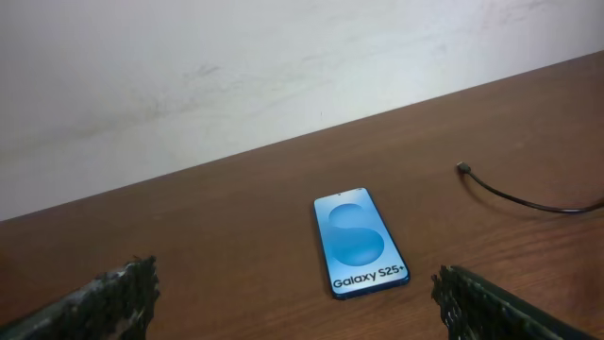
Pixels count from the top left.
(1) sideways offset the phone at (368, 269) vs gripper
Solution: 6.5 cm to the right or so.
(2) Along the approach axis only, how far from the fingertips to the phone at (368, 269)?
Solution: Approx. 15.6 cm.
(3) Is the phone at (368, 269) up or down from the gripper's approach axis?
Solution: The gripper should go down.
